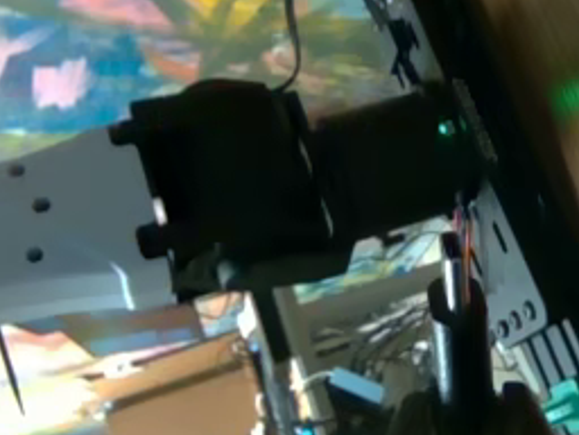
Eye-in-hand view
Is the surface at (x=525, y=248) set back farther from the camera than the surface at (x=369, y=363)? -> No.
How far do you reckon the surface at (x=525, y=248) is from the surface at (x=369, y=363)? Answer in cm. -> 111.0
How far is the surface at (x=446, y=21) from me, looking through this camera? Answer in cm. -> 34.5
